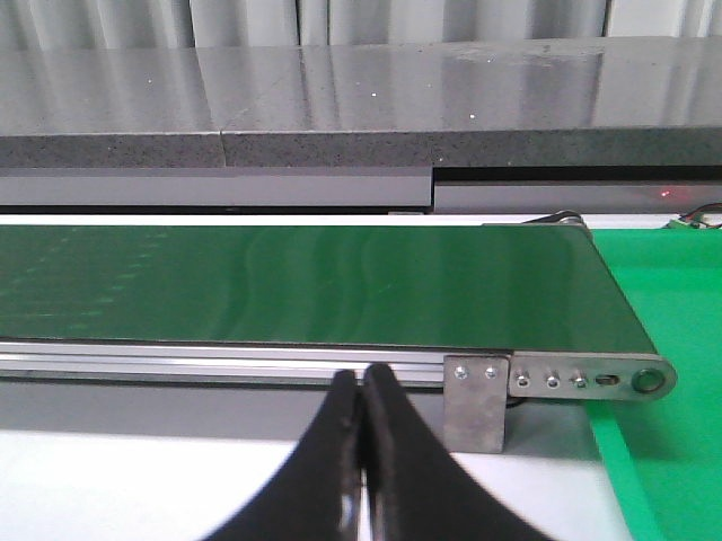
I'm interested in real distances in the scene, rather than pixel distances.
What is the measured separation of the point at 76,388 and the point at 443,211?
1.259ft

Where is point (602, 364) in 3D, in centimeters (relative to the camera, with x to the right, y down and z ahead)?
(11.9, 5.3, 27.9)

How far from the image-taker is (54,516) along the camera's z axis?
296 mm

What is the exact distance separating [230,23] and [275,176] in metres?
0.596

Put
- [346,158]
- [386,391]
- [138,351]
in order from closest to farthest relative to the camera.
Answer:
1. [386,391]
2. [138,351]
3. [346,158]

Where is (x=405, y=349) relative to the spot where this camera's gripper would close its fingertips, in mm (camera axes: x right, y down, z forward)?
(21, 17, 178)

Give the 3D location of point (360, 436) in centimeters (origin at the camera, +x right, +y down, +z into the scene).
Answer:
(-0.1, 2.8, 8.8)

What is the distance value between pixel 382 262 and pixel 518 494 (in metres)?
0.163

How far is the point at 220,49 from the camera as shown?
3.542 feet

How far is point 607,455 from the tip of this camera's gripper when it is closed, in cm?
20.3

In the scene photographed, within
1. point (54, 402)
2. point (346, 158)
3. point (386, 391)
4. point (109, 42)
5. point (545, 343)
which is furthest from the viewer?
point (109, 42)

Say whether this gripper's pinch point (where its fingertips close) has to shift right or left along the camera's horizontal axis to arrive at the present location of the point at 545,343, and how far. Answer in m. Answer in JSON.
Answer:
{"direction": "right", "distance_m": 0.094}

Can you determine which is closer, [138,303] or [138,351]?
[138,351]

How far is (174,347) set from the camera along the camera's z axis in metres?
0.311

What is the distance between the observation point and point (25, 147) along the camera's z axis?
590 millimetres

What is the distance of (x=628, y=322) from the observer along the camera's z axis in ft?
0.995

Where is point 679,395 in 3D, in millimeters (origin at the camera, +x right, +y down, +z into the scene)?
(194, 84, 343)

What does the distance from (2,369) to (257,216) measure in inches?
12.57

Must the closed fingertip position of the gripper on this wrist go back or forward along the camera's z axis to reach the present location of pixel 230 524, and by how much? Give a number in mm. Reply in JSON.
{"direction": "back", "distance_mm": 53}

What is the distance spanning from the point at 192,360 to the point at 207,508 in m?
0.079

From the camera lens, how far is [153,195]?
61.9cm

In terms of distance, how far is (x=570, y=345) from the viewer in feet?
0.946

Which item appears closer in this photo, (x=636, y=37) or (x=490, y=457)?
(x=490, y=457)

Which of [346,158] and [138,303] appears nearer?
[138,303]

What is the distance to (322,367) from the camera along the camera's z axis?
30.4 cm

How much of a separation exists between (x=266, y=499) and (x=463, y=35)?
1088 millimetres

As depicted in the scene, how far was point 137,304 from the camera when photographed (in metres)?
0.347
